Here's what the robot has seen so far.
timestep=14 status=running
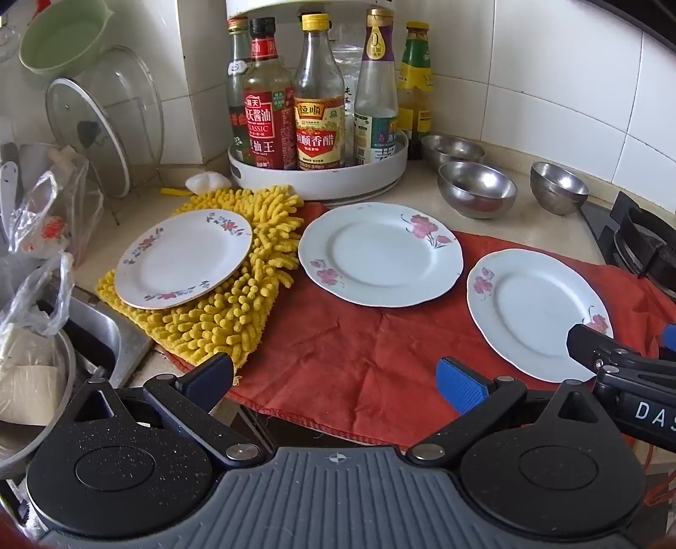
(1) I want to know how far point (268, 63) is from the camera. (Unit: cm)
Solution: 31.0 centimeters.
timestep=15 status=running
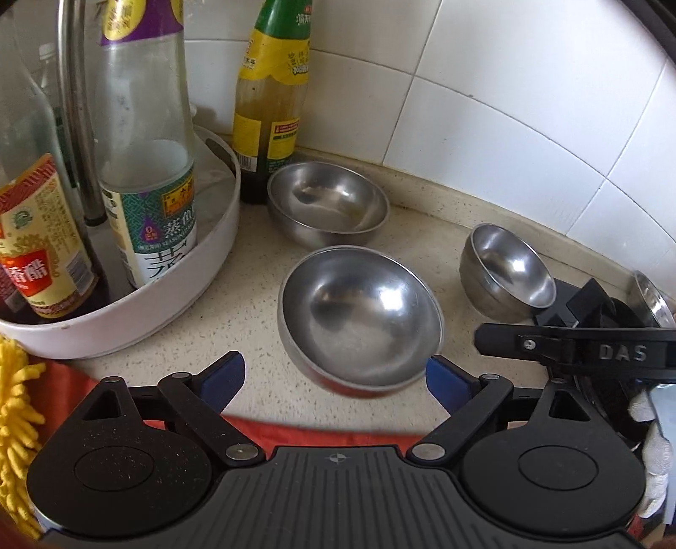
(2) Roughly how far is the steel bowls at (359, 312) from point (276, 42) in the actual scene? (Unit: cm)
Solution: 23.5 centimeters.
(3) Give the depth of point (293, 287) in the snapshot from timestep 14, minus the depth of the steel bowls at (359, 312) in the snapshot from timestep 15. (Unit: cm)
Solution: 7.7 centimeters.
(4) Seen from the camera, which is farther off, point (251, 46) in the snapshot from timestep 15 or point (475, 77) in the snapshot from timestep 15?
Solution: Point (475, 77) in the snapshot from timestep 15.
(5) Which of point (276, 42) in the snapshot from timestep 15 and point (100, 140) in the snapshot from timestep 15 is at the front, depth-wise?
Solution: Point (100, 140) in the snapshot from timestep 15.
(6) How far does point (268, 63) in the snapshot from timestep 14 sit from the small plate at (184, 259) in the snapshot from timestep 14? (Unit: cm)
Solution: 25.8 centimeters.
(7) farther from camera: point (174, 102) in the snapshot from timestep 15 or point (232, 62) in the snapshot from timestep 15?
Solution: Point (232, 62) in the snapshot from timestep 15.
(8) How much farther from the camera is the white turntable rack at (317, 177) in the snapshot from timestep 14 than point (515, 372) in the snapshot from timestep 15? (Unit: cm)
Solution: 12.3 centimeters.
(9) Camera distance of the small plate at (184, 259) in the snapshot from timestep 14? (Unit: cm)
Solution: 33.5 centimeters.
